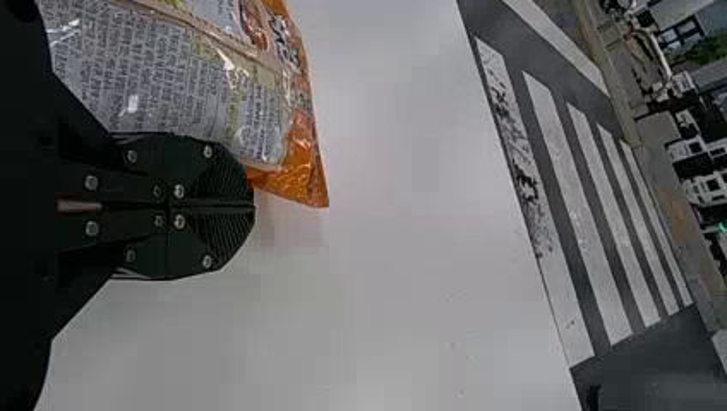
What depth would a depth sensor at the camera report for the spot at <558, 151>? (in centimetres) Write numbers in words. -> three hundred eleven centimetres
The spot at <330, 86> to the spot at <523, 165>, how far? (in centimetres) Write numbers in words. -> two hundred forty-five centimetres
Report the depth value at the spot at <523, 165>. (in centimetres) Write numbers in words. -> two hundred fifty-two centimetres
